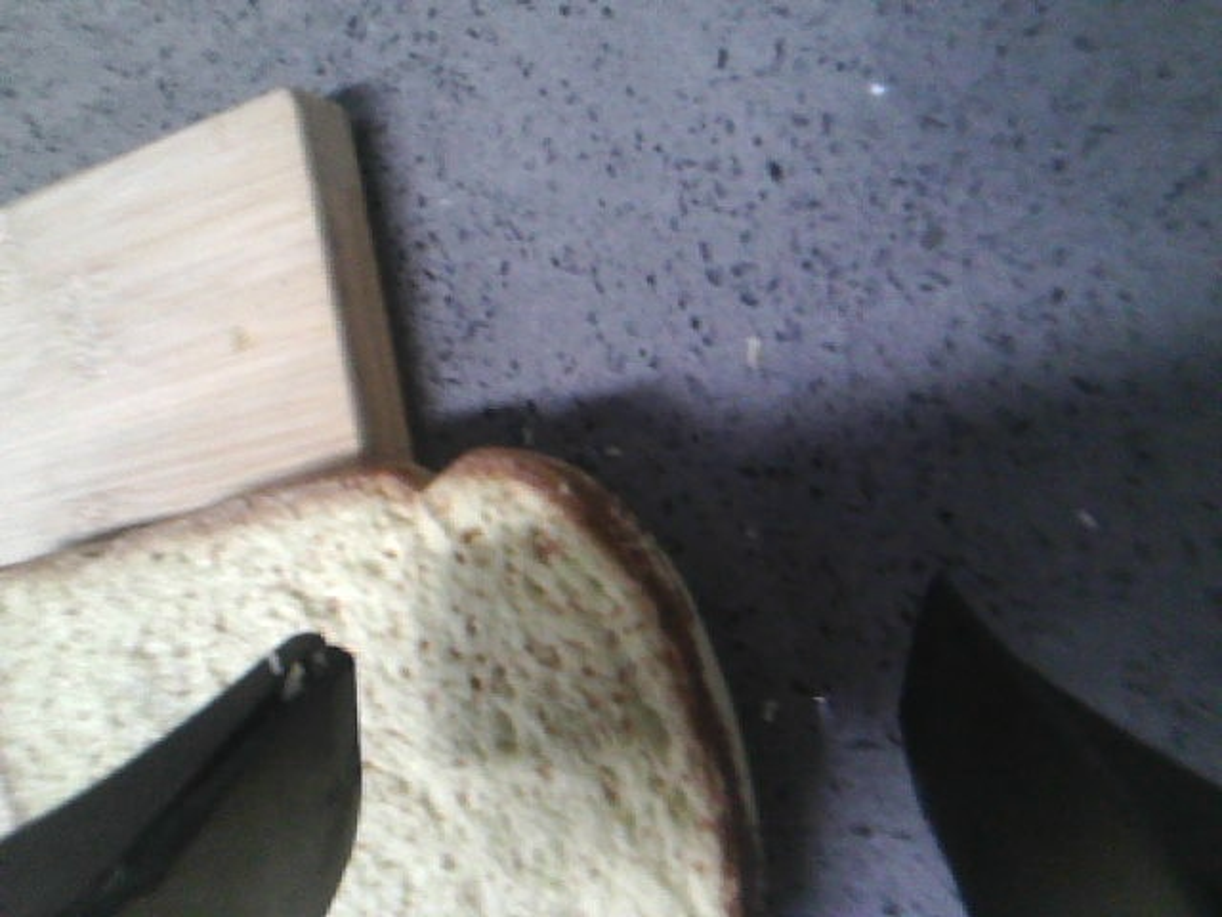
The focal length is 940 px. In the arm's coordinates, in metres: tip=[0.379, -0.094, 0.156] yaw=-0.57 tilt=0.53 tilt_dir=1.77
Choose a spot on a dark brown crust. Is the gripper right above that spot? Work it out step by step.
Dark brown crust: pixel (686, 646)
Spot straight below the gripper: (683, 658)
Gap right in the image ≈ 0.000 m
Gap up in the image ≈ 0.002 m
Image right, in the arm's axes = (cos(yaw), sin(yaw)) = (cos(-0.57), sin(-0.57)) = (0.842, -0.540)
Image up, in the arm's axes = (-sin(yaw), cos(yaw)) = (0.540, 0.842)
Move = gap right · image right + gap up · image up = 0.000 · (0.842, -0.540) + 0.002 · (0.540, 0.842) = (0.001, 0.002) m
New position = tip + move = (0.379, -0.094) + (0.001, 0.002) = (0.380, -0.092) m
Distance to move = √(0.001² + 0.002²) = 0.002 m
Lined up (within 0.02 m)? 0.002 < 0.02, so yes
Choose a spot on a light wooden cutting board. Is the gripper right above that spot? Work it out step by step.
Light wooden cutting board: pixel (165, 325)
Spot straight below the gripper: (683, 658)
Gap right in the image ≈ -0.109 m
Gap up in the image ≈ 0.057 m
Image right, in the arm's axes = (cos(yaw), sin(yaw)) = (cos(-0.57), sin(-0.57)) = (0.842, -0.540)
Image up, in the arm's axes = (-sin(yaw), cos(yaw)) = (0.540, 0.842)
Move = gap right · image right + gap up · image up = -0.109 · (0.842, -0.540) + 0.057 · (0.540, 0.842) = (-0.061, 0.107) m
New position = tip + move = (0.379, -0.094) + (-0.061, 0.107) = (0.318, 0.013) m
Distance to move = √((-0.061)² + 0.107²) = 0.123 m
Lined up (within 0.02 m)? 0.123 ≥ 0.02, so no
